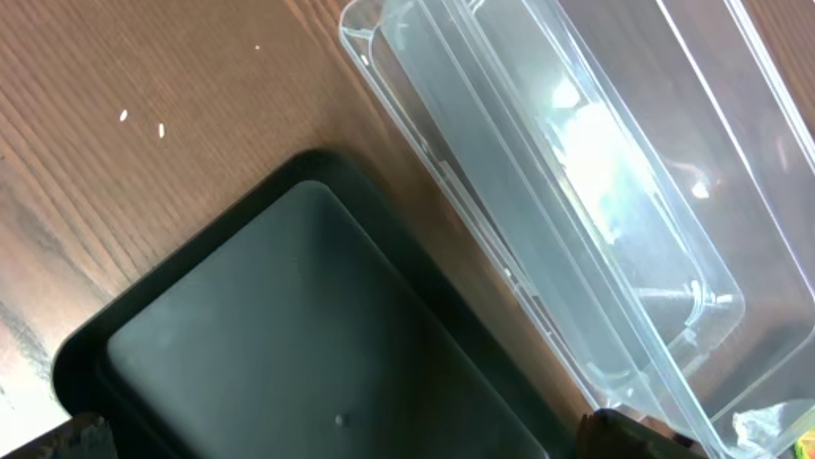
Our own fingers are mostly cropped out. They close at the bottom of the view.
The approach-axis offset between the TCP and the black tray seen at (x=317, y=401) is 16.3cm.
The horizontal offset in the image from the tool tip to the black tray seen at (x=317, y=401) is 1.5cm left.
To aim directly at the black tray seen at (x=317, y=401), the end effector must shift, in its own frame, down.
